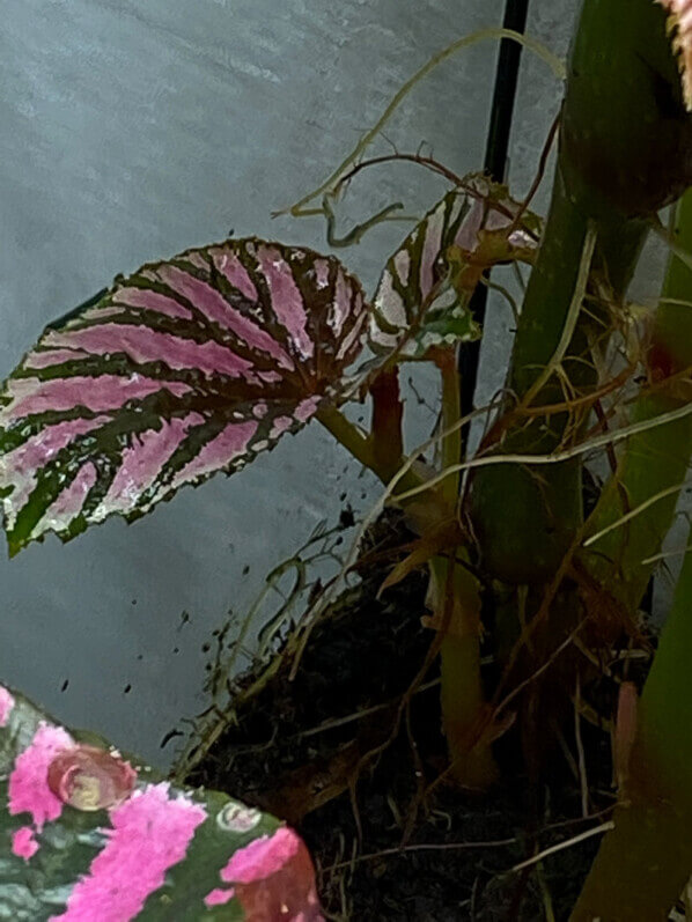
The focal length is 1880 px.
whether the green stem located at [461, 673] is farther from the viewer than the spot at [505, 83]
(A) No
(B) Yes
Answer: (A)
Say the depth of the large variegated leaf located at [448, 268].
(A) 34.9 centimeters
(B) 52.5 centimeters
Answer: (A)
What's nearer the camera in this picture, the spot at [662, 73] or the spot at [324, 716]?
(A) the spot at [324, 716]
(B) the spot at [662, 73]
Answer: (B)
